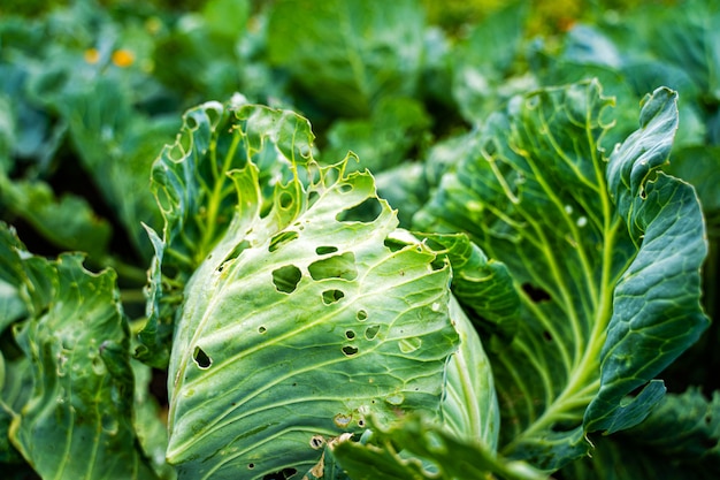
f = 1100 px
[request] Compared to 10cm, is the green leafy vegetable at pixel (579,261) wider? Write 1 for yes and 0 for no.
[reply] 1
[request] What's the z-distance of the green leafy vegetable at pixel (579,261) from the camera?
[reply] 76cm.
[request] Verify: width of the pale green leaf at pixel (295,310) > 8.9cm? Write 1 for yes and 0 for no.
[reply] 1
